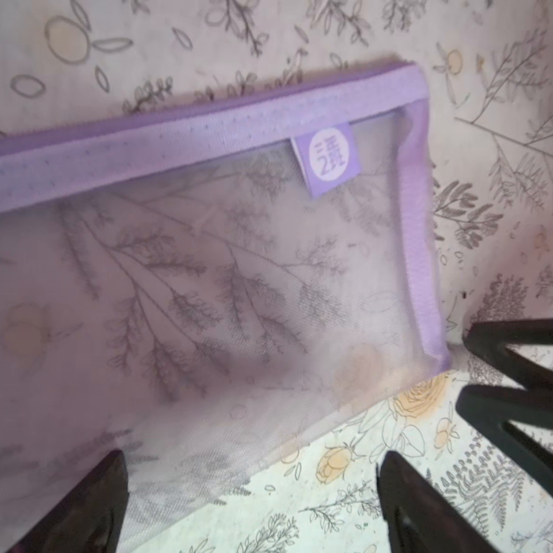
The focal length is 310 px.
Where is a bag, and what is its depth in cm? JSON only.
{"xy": [183, 314], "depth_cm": 9.5}
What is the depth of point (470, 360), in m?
0.160
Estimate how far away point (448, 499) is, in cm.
17.7
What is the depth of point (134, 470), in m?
0.098
